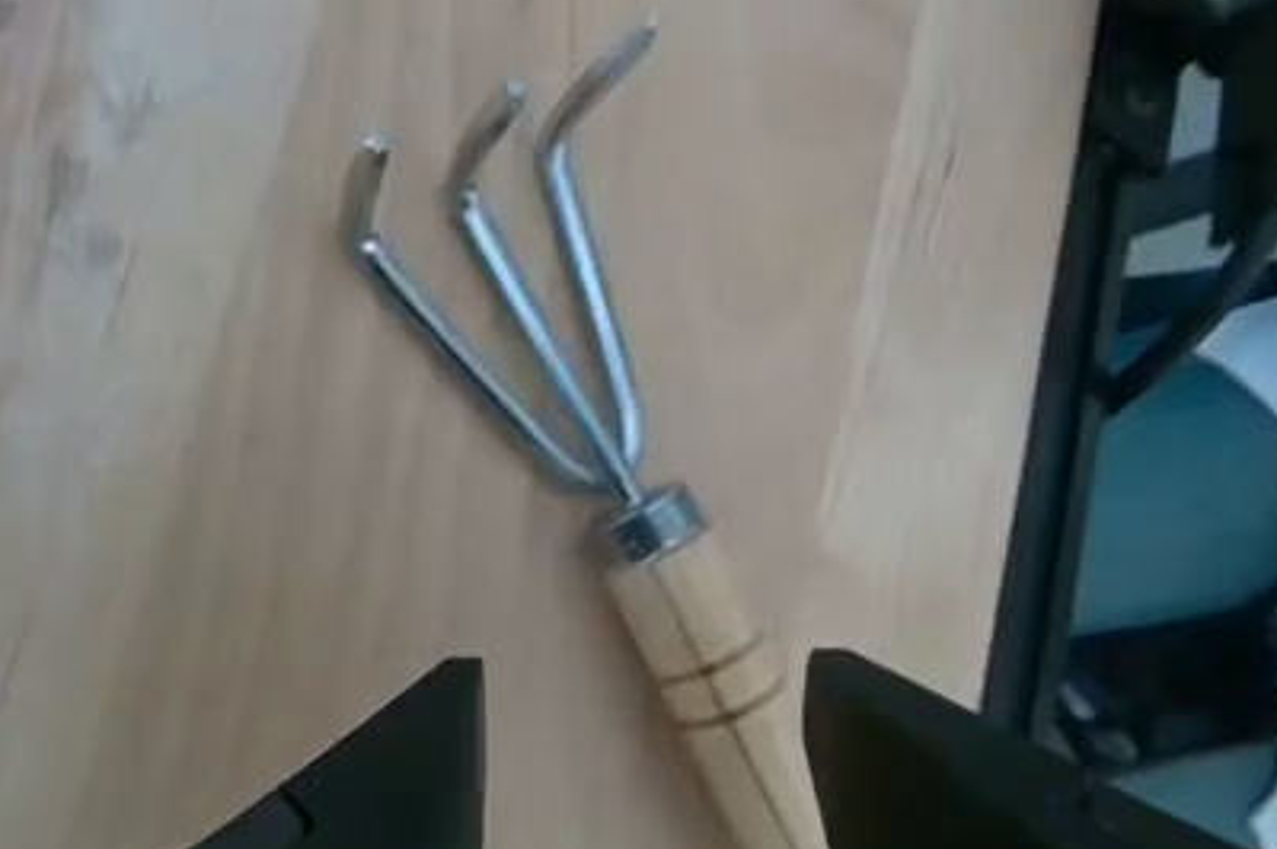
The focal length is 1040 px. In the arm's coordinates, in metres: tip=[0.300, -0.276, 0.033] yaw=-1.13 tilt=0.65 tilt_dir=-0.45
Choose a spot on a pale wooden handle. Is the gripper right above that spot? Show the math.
Pale wooden handle: at (713, 665)
Where the gripper would land: (490, 661)
Error right in the image ≈ 0.026 m
Error up in the image ≈ -0.001 m
Image right, in the arm's axes = (cos(yaw), sin(yaw)) = (cos(-1.13), sin(-1.13)) = (0.427, -0.904)
Image up, in the arm's axes = (-sin(yaw), cos(yaw)) = (0.904, 0.427)
Move = error right × image right + error up × image up = 0.026 × (0.427, -0.904) + (-0.001) × (0.904, 0.427) = (0.010, -0.024) m
Goal = tip + move = (0.300, -0.276) + (0.010, -0.024) = (0.310, -0.300) m
Distance to move = √(0.010² + (-0.024)²) = 0.026 m
Lined up (within 0.02 m)? 0.026 ≥ 0.02, so no
